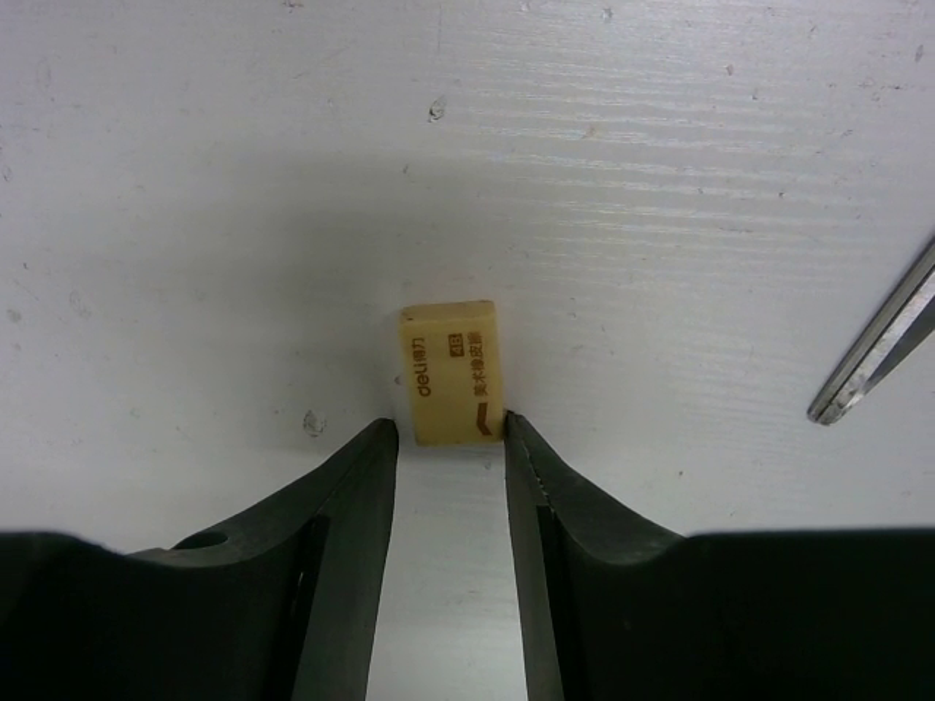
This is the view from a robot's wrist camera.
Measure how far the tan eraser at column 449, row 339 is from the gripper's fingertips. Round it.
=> 3 centimetres.
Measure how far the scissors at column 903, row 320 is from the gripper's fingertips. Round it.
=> 11 centimetres.
